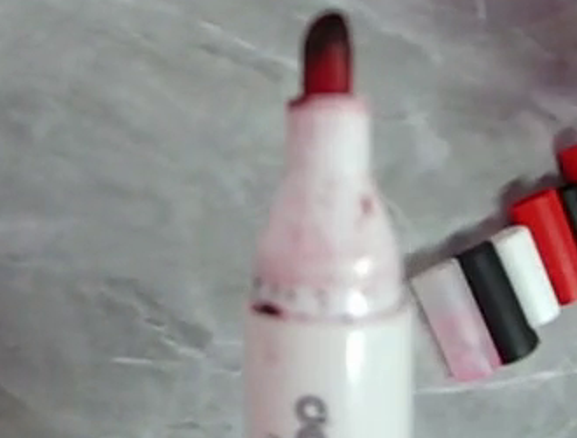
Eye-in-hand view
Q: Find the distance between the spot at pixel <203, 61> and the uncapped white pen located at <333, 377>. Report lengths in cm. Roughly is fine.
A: Around 16 centimeters.
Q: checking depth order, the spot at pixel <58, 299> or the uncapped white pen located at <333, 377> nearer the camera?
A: The uncapped white pen located at <333, 377> is nearer.
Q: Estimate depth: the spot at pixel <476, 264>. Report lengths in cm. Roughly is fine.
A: Somewhere near 22 centimeters.
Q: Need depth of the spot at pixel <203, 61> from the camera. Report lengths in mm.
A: 204 millimeters, roughly.
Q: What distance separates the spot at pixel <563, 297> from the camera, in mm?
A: It's roughly 233 millimeters from the lens.
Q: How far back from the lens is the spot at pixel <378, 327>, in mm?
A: It's roughly 58 millimeters from the lens.
